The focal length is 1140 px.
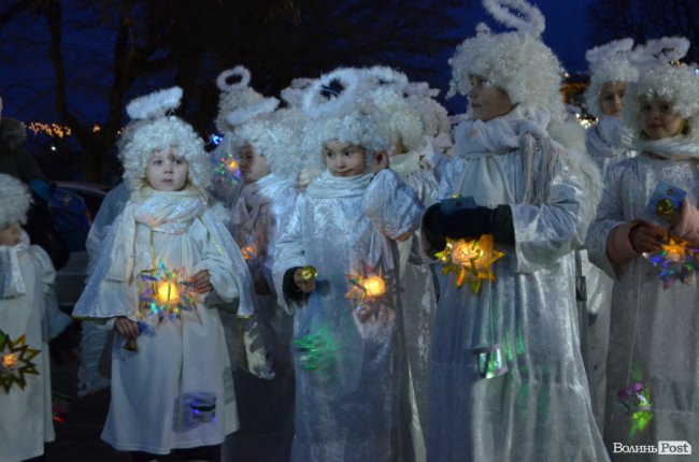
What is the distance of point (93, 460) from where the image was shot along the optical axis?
7547 millimetres

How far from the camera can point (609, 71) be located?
26.6 feet

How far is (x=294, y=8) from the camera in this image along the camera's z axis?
1192cm

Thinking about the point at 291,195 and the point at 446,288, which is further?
the point at 291,195

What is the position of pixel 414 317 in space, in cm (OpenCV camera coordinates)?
(41, 55, 725)

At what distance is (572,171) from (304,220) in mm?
1693

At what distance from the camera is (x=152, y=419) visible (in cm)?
623

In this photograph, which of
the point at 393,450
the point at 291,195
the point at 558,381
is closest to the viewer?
the point at 558,381

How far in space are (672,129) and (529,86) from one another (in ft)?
3.77

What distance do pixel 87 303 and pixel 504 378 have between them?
2.43 metres

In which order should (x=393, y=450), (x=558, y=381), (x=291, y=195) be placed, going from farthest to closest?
(x=291, y=195), (x=393, y=450), (x=558, y=381)

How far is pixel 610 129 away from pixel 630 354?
2342 mm

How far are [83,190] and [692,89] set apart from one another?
8788mm

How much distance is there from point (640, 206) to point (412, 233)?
123 cm

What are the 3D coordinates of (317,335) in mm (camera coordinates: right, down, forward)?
(-172, 568, 6160)

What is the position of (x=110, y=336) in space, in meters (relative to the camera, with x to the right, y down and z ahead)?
(-1.38, 0.61, 6.55)

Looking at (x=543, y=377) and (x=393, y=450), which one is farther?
(x=393, y=450)

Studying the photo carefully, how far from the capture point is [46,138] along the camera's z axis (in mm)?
22750

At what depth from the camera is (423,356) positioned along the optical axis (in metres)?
7.08

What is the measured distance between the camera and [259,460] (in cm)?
727

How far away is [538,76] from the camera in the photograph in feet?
17.7

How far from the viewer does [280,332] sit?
741cm

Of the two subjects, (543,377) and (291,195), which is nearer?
(543,377)
